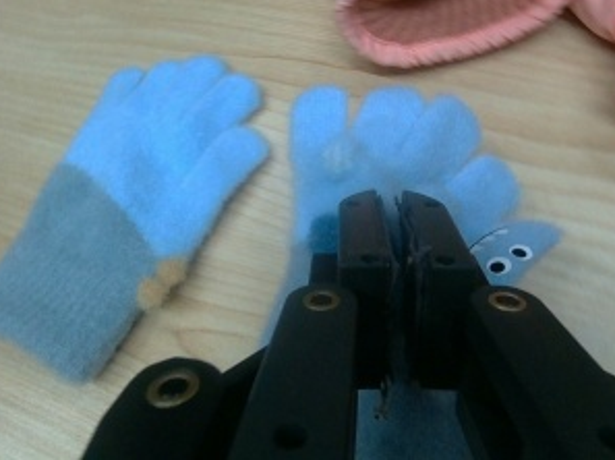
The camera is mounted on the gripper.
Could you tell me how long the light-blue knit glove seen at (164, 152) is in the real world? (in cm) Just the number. 13.0
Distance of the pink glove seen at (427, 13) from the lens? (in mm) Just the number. 176
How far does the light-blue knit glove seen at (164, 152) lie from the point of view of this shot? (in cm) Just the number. 17.3
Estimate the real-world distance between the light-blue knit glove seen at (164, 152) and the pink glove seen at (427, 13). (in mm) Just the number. 116
